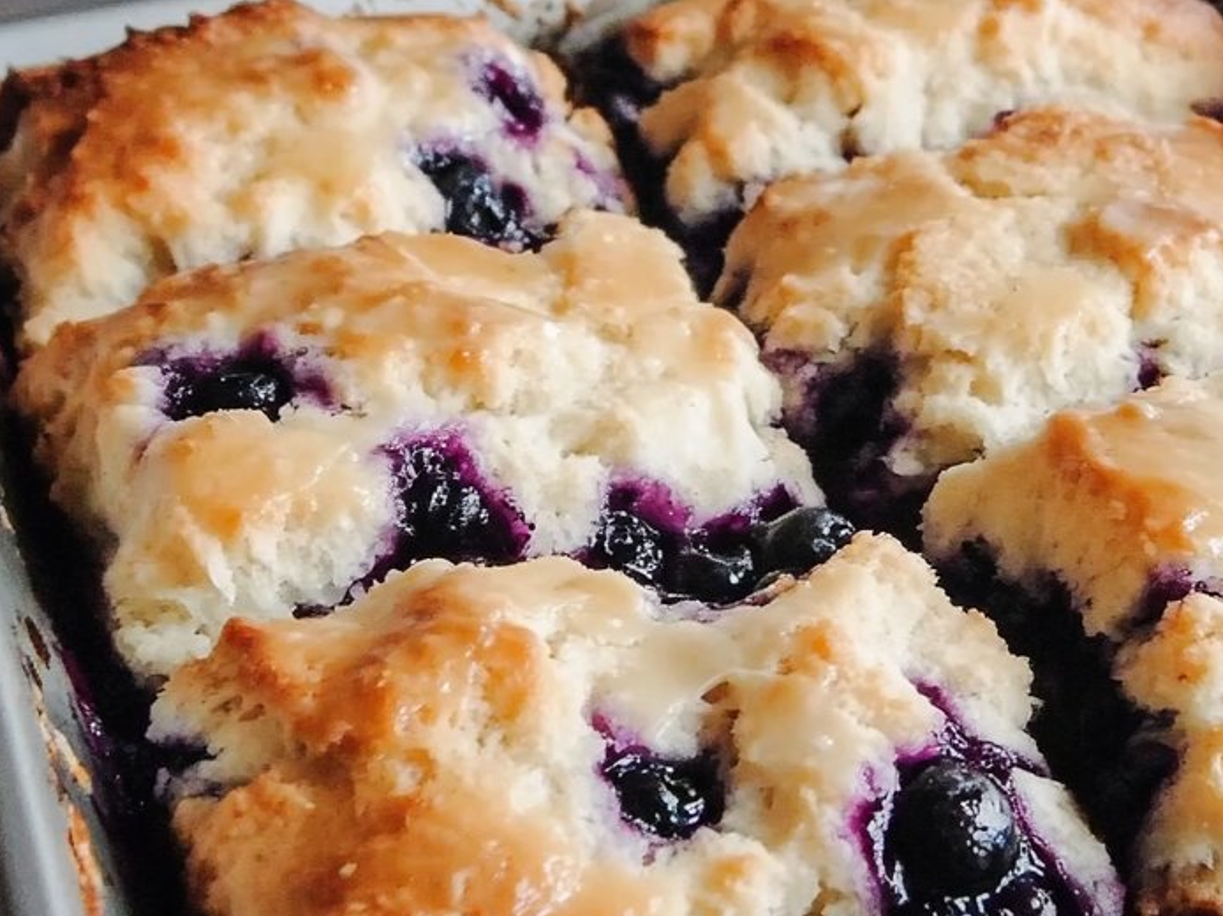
(1) How far back from the lens is the surface at <1216, 582>?
A. 73.7 cm B. 35.7 cm
Solution: B
(2) How far back from the lens is the blueberry at pixel <954, 830>?
A. 60.1 cm B. 33.0 cm C. 109.3 cm
Solution: B
(3) How far back from the lens is the blueberry butter swim biscuit at pixel <603, 835>?
A. 13.3 cm B. 32.9 cm C. 20.9 cm
Solution: B
(4) How far back from the lens is the baked blueberry at pixel <226, 386>?
A. 54.7 cm B. 39.0 cm
Solution: B
(5) How far back from the lens is the surface at <1155, 88>?
A. 74.0 cm B. 30.7 cm C. 47.7 cm D. 115.0 cm
Solution: C
(6) How far back from the lens is the surface at <584, 811>?
A. 33.1 cm B. 57.9 cm C. 101.3 cm
Solution: A
(7) Please give distance of the blueberry at pixel <954, 830> from the baked blueberry at pixel <226, 386>.
A. 10.6 cm B. 5.0 cm
Solution: A
(8) Please verify whether the lens is less than 20 cm from the surface at <837, 60>.
A. No B. Yes
Solution: A
